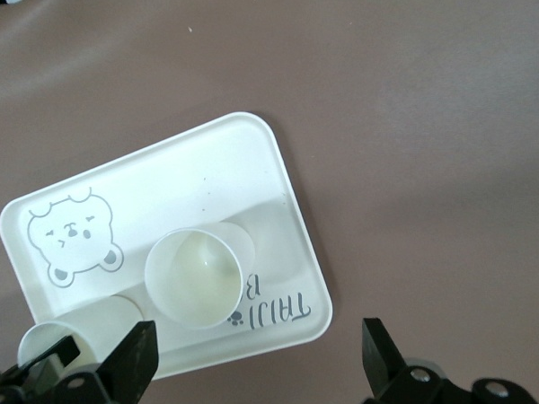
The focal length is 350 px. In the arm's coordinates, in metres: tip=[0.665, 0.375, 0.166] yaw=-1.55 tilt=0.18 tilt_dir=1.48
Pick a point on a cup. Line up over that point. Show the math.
Cup: at (197, 267)
Where the gripper would land: (300, 246)
Error right in the image ≈ -0.103 m
Error up in the image ≈ -0.024 m
Image right, in the arm's axes = (cos(yaw), sin(yaw)) = (cos(-1.55), sin(-1.55)) = (0.021, -1.000)
Image up, in the arm's axes = (-sin(yaw), cos(yaw)) = (1.000, 0.021)
Move = error right × image right + error up × image up = -0.103 × (0.021, -1.000) + (-0.024) × (1.000, 0.021) = (-0.026, 0.102) m
Goal = tip + move = (0.665, 0.375) + (-0.026, 0.102) = (0.639, 0.477) m
Length of the move = √((-0.026)² + 0.102²) = 0.105 m
Lined up before the move (within 0.02 m)? 0.105 ≥ 0.02, so no
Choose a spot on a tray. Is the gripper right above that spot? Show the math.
Tray: at (79, 237)
Where the gripper would land: (300, 246)
Error right in the image ≈ -0.232 m
Error up in the image ≈ 0.003 m
Image right, in the arm's axes = (cos(yaw), sin(yaw)) = (cos(-1.55), sin(-1.55)) = (0.021, -1.000)
Image up, in the arm's axes = (-sin(yaw), cos(yaw)) = (1.000, 0.021)
Move = error right × image right + error up × image up = -0.232 × (0.021, -1.000) + 0.003 × (1.000, 0.021) = (-0.002, 0.232) m
Goal = tip + move = (0.665, 0.375) + (-0.002, 0.232) = (0.663, 0.607) m
Length of the move = √((-0.002)² + 0.232²) = 0.232 m
Lined up (within 0.02 m)? 0.232 ≥ 0.02, so no
